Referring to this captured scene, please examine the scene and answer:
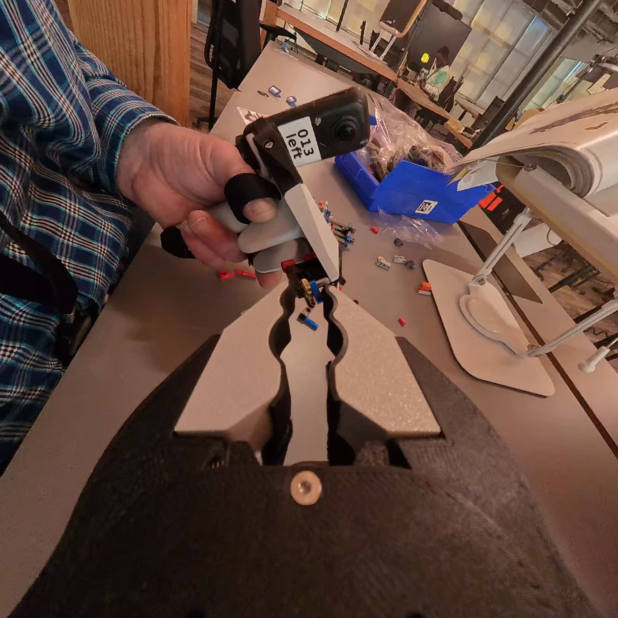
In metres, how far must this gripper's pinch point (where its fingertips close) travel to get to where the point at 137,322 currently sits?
0.157

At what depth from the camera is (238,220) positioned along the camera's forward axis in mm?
185

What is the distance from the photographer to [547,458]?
0.279 meters

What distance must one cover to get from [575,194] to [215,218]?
362 millimetres

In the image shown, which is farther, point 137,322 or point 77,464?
point 137,322

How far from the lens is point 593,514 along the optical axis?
25.6cm

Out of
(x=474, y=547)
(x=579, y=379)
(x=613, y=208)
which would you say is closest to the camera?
(x=474, y=547)

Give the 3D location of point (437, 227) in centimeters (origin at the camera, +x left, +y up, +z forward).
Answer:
(-28.5, 18.0, 57.3)

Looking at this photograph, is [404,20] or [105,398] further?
[404,20]

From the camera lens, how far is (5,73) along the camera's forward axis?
0.119 m

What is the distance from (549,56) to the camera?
822 mm

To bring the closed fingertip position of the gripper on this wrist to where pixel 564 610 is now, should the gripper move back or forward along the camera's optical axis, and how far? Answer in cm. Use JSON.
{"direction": "back", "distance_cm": 11.3}

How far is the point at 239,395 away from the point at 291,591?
41 millimetres

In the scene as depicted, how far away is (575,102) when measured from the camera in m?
0.363

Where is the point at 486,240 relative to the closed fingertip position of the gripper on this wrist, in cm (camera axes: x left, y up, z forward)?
(-43.5, 15.3, 48.3)

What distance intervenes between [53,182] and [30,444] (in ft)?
0.519

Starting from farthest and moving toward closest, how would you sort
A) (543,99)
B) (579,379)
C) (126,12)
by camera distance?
(543,99), (126,12), (579,379)

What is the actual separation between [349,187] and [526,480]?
52.0 cm

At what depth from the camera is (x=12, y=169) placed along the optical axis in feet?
0.439

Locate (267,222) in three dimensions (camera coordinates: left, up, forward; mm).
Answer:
(28, 59, 178)

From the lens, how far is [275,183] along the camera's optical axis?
184mm

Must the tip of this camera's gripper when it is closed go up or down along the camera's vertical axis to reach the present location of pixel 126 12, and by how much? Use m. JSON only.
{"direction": "up", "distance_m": 0.552}

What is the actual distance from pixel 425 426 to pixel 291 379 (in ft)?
0.576

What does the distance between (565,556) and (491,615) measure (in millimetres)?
313

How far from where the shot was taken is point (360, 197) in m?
0.521

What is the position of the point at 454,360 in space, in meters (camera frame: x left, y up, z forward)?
(-0.182, -0.064, 0.325)

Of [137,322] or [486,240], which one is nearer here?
[137,322]
